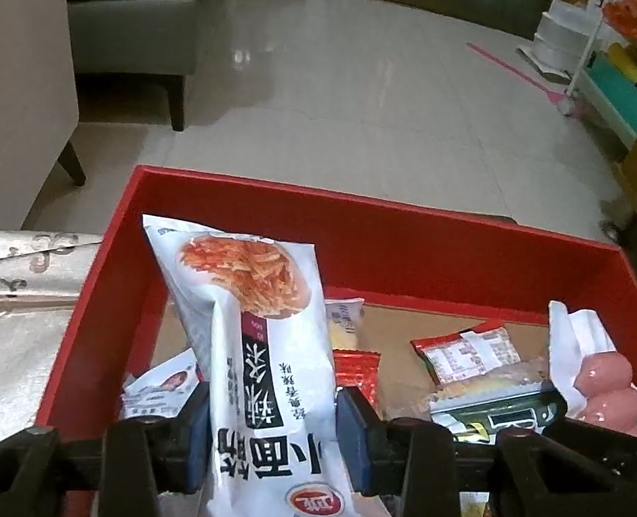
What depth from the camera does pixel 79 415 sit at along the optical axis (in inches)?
6.64

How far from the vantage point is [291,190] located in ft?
0.810

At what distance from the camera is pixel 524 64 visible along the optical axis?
4.638ft

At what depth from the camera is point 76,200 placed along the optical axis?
26.80 inches

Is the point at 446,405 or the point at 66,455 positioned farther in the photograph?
the point at 446,405

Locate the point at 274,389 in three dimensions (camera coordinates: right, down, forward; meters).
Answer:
(-0.013, 0.039, 0.147)

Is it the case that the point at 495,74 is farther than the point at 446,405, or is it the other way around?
the point at 495,74

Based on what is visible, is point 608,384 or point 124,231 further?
point 124,231

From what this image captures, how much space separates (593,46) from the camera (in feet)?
3.468

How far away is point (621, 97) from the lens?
37.24 inches

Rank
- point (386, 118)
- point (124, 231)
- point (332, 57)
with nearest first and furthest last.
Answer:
point (124, 231)
point (386, 118)
point (332, 57)

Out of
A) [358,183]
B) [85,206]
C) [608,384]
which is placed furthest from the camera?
[358,183]

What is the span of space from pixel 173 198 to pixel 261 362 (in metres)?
0.130

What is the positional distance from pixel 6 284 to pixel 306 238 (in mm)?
167

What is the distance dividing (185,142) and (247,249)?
0.716 meters

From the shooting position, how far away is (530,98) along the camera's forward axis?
1.228 meters

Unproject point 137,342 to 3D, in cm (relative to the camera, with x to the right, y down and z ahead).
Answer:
(-9.2, 4.2, 24.3)

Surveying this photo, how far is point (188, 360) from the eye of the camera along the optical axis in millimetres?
207

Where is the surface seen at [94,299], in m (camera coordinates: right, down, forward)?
(-0.088, 0.016, 0.185)

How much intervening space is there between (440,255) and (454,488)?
212 mm

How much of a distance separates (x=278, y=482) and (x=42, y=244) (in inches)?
8.62

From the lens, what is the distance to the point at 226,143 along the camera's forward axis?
0.841 m

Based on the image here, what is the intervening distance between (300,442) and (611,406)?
0.119 meters
